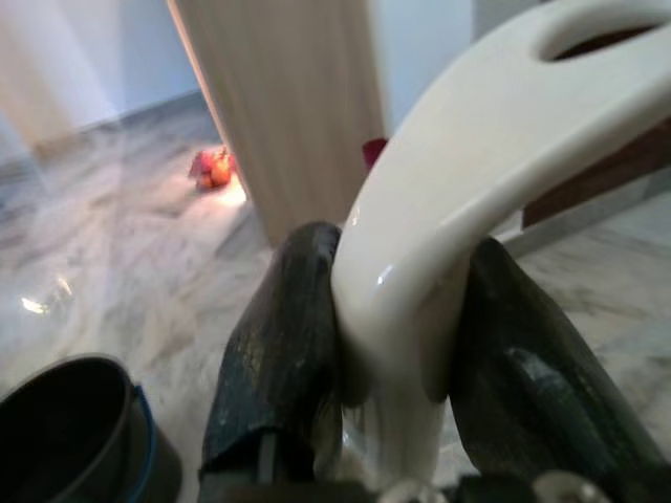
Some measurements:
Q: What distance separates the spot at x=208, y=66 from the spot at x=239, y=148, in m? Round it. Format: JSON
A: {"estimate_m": 0.22}
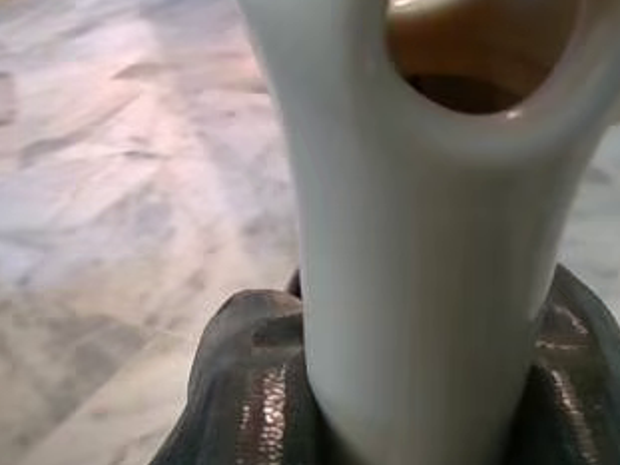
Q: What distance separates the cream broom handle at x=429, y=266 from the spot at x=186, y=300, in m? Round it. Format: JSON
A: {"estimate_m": 1.32}
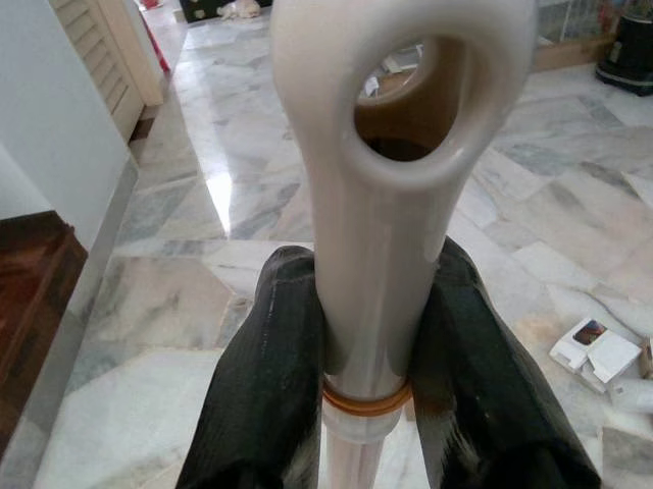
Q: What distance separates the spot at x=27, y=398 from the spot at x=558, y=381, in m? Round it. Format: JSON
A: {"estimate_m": 1.09}
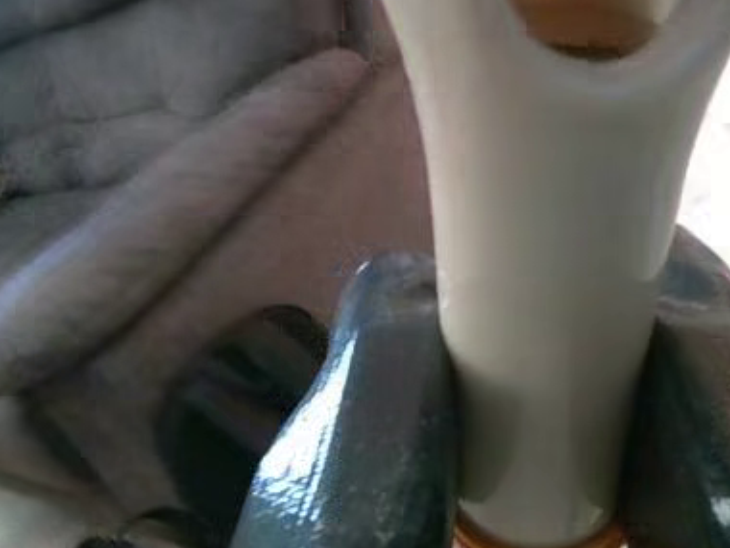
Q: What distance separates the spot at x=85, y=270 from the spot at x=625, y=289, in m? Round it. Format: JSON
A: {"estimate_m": 0.94}
